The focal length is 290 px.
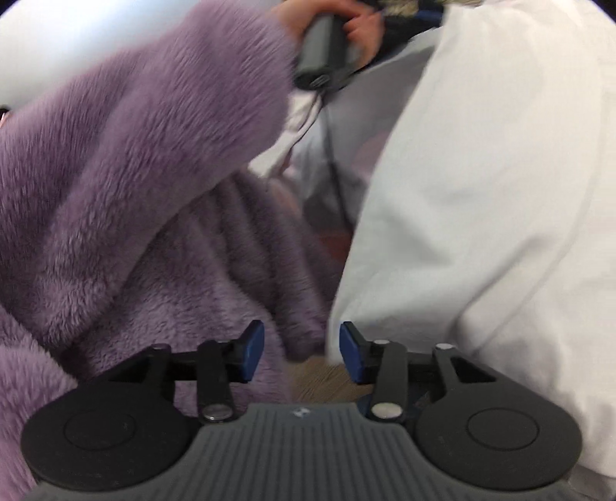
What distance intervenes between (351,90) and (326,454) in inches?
15.64

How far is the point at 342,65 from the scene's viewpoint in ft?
0.653

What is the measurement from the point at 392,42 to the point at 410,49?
0.086 feet

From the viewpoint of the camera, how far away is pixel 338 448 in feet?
0.151

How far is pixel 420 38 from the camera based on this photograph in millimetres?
277

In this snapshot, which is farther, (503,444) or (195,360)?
(195,360)

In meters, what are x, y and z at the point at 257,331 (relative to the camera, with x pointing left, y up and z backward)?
(0.019, -0.030, -0.116)

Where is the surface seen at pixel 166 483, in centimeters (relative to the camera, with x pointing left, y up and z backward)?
(2.3, -3.8, -3.4)

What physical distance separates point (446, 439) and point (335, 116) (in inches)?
14.60

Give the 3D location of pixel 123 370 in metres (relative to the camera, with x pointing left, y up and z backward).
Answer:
(0.052, -0.032, -0.066)

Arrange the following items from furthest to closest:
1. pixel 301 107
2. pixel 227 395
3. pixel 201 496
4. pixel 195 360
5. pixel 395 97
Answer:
pixel 301 107 → pixel 395 97 → pixel 195 360 → pixel 227 395 → pixel 201 496

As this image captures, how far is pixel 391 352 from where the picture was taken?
8.8 cm

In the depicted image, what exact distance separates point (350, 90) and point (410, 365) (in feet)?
1.203

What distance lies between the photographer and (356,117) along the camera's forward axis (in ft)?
1.036

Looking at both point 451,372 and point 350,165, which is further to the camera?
point 350,165

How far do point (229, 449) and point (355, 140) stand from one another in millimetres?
320

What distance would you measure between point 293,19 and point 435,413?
28.4 centimetres

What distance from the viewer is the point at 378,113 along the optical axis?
11.66 inches

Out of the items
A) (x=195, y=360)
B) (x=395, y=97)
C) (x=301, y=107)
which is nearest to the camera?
(x=195, y=360)

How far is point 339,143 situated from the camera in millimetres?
321

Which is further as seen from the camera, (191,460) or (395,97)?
(395,97)

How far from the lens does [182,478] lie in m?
0.036

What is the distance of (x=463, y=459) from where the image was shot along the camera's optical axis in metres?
0.039
